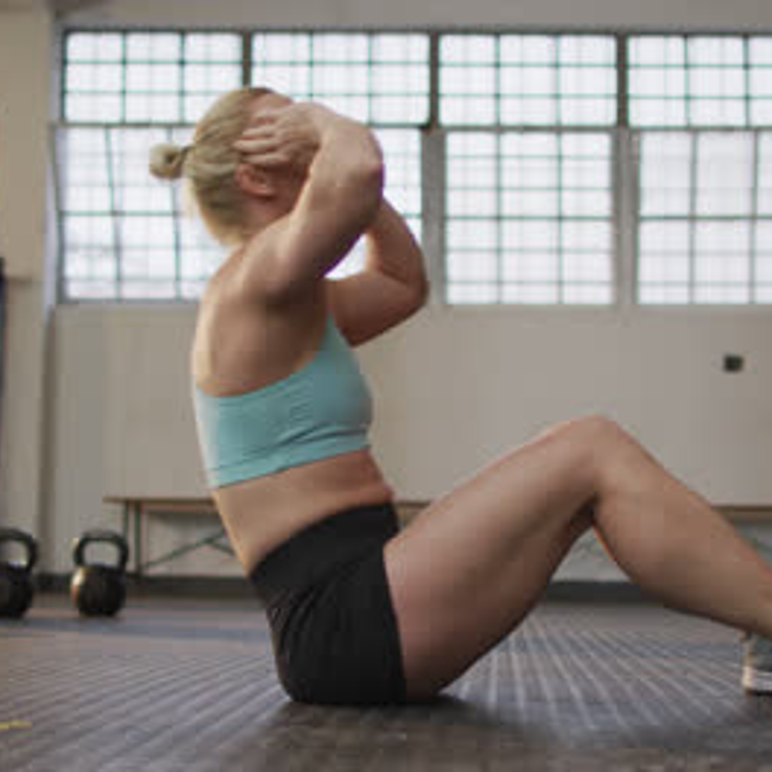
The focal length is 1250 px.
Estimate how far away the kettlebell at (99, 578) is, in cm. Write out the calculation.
Opposite edges: (102, 529), (96, 617)
True size ≈ 33.0 cm
Size in the image = √((102 - 96)² + (617 - 529)²) = 88 px
Distance from the camera = focal length · true size / size in the image = 1250 · 33.0 / 88 = 468.8 cm
